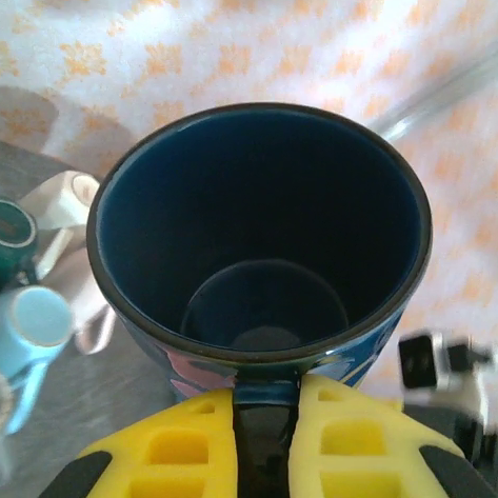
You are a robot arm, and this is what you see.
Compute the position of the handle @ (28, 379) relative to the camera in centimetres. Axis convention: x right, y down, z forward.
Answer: [-19.0, 10.9, 33.6]
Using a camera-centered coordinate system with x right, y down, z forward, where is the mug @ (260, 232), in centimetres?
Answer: [0.0, -0.6, 17.1]
